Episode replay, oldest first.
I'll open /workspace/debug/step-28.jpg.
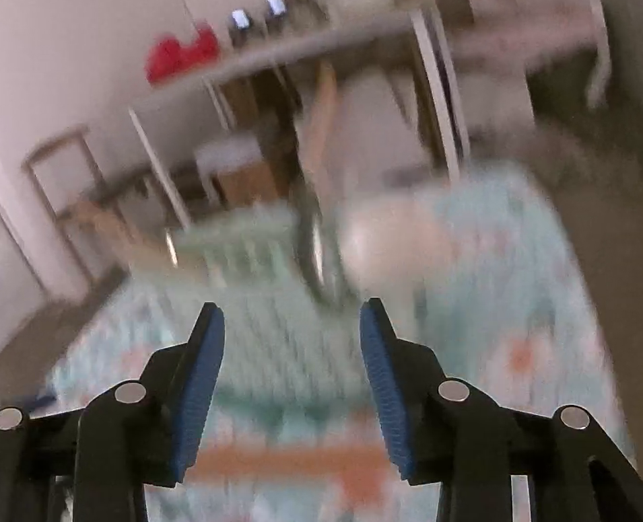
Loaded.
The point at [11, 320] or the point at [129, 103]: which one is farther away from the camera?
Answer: the point at [11, 320]
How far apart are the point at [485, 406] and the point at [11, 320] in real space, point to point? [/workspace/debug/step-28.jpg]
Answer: about 2.13m
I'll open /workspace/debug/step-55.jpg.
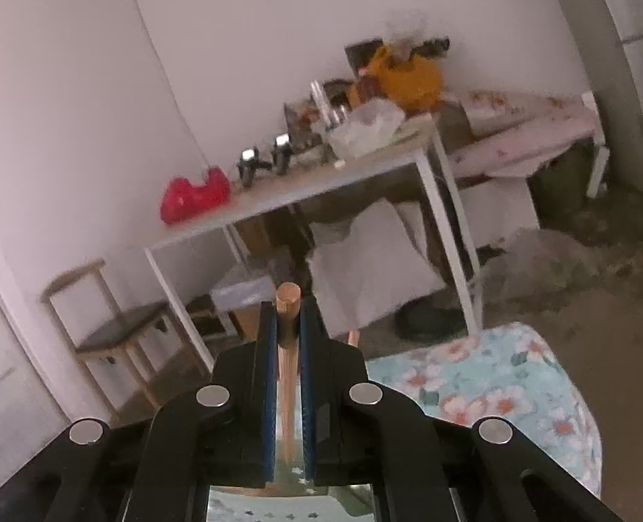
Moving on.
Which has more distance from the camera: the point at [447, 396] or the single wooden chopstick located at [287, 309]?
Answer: the point at [447, 396]
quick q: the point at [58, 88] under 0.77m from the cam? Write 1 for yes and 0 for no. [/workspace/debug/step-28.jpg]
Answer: 0
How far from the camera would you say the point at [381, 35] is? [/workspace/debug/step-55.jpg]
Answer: about 1.98m
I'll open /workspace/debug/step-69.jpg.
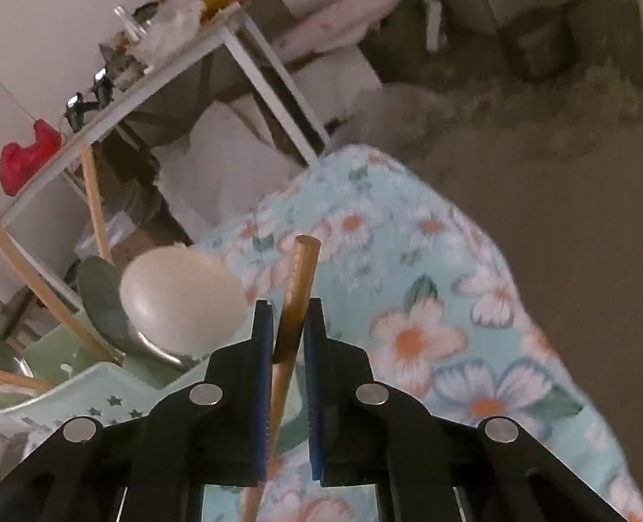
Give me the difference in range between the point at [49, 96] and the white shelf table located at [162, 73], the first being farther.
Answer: about 1.03m
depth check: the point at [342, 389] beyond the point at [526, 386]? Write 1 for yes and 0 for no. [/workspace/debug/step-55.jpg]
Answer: 0
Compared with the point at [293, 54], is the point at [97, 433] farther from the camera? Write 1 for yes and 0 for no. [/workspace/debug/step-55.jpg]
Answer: 0
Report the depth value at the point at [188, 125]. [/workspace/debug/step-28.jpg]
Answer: about 2.30m
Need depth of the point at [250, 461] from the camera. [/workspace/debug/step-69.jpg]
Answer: about 0.07m
